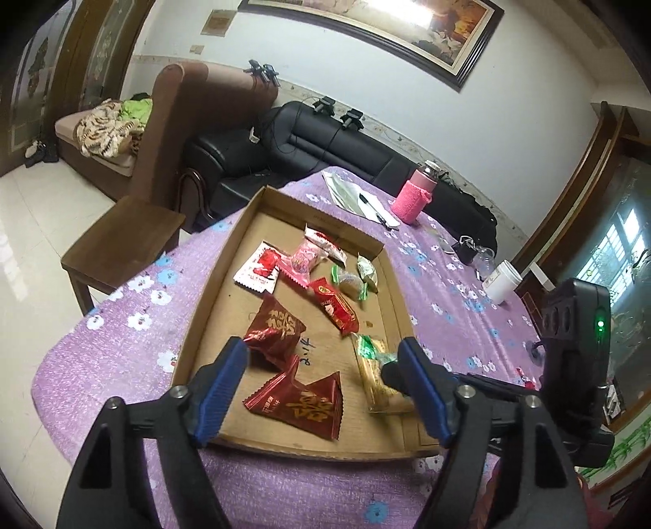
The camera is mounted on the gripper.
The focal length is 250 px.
Input: From the camera's point of view, which is nearer: pixel [369, 75] or pixel [499, 205]?
Output: pixel [369, 75]
Input: From the camera's point of view, which is nearer: pixel [133, 122] or pixel [516, 217]?
Output: pixel [133, 122]
Input: From the camera's point of view, which is nearer: pixel [264, 165] or pixel [180, 360]?
Output: pixel [180, 360]
Input: Looking at this photo, what's the depth of pixel [429, 256]? In m, please. Just the number.
Output: 0.56
Input: Can you estimate how far pixel [180, 360] is from pixel [133, 122]? In m, please. Just the number.
Output: 1.88
Input: How far is pixel [516, 217] away from pixel [369, 75]? In m, please. Just the number.
Output: 1.58
Input: What distance is there between pixel [429, 256] and pixel [264, 165]? In m, please. Just the number.
Output: 1.23
